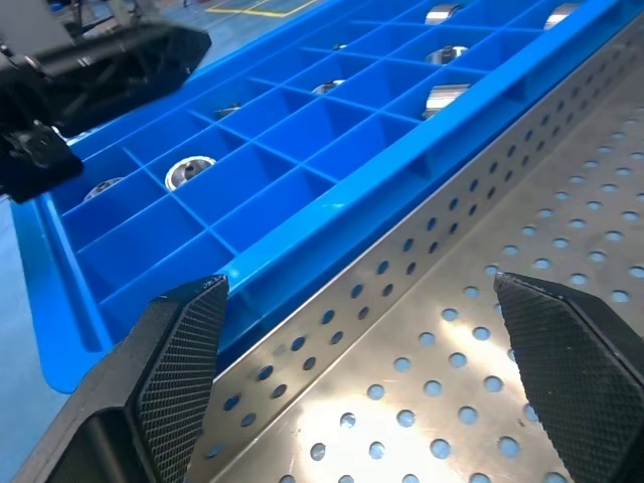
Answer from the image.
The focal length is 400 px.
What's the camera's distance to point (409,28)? 30.2 centimetres
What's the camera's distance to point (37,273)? 16.0 centimetres
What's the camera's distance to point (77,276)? 16.3 centimetres
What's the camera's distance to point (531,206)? 22.0 centimetres
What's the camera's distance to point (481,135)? 20.1 centimetres
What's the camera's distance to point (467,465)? 14.3 centimetres
